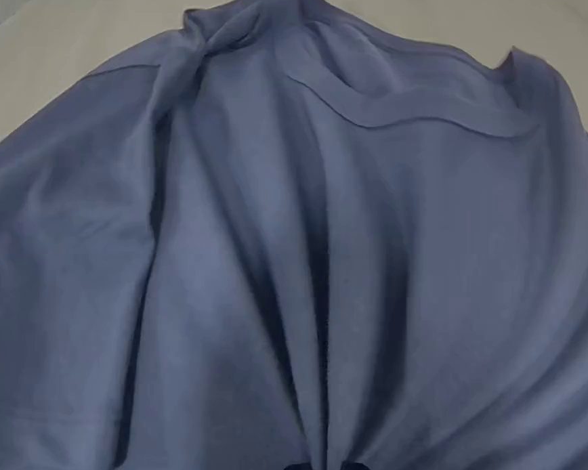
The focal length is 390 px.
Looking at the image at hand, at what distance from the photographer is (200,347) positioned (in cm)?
11.9

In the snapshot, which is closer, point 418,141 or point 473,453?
point 473,453

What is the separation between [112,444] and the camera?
10.7 cm

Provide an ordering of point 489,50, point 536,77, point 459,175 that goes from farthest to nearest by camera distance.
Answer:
point 489,50, point 536,77, point 459,175

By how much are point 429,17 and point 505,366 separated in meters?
0.24

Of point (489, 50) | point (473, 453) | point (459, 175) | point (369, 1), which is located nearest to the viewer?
point (473, 453)

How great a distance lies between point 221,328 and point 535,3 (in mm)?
395

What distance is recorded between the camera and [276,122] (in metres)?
0.17

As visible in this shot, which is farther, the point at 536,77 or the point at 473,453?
the point at 536,77

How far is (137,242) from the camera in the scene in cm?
14.2

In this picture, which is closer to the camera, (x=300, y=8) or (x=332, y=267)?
(x=332, y=267)

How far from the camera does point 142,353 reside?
123 mm

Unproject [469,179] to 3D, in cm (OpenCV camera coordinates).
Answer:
(7.2, -2.5, 14.9)

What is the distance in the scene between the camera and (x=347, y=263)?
130mm

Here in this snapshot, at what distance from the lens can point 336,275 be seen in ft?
0.42

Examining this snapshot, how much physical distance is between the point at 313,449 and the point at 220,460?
0.096 ft

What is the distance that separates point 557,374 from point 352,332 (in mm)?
76

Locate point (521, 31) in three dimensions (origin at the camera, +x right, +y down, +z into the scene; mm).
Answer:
(164, -161, 235)

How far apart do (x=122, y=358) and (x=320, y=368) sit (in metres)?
0.07

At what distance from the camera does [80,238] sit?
0.479ft

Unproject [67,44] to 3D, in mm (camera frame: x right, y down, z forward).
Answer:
(-183, -161, 261)

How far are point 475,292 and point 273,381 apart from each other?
0.08 m

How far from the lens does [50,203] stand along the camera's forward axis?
0.15m
